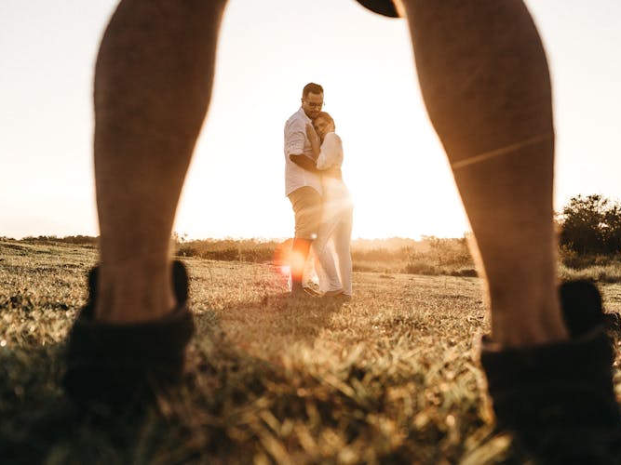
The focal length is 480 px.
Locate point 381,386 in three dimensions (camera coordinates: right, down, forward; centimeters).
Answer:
(14, 31, 96)

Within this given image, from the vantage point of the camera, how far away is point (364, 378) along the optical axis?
0.99 metres

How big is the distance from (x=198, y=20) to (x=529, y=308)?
849 millimetres

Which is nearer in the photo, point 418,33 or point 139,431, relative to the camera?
point 139,431

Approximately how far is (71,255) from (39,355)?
423 inches

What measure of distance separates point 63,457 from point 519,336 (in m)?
0.71

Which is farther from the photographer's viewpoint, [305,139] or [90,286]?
[305,139]

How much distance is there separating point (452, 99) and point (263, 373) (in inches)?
25.7

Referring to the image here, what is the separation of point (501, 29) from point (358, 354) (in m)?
0.74

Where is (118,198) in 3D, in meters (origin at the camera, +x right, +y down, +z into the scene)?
(-0.35, -0.06, 0.89)

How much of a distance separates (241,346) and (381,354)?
1.39 ft

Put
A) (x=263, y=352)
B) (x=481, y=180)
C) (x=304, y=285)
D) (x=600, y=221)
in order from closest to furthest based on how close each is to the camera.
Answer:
(x=481, y=180) < (x=263, y=352) < (x=304, y=285) < (x=600, y=221)

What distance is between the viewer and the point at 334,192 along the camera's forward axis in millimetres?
6298

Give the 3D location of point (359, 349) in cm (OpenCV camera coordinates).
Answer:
(11, 26, 106)

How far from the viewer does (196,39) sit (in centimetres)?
99

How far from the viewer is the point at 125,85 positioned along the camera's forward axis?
0.92 m

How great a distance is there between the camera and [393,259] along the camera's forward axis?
32.9m

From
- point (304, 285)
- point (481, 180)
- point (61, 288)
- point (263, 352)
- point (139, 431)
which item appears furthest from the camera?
point (304, 285)

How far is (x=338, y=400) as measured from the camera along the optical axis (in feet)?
2.83

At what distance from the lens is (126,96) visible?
92 cm

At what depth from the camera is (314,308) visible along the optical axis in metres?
3.69

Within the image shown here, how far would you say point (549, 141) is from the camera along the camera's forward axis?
872mm

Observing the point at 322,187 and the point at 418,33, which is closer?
the point at 418,33
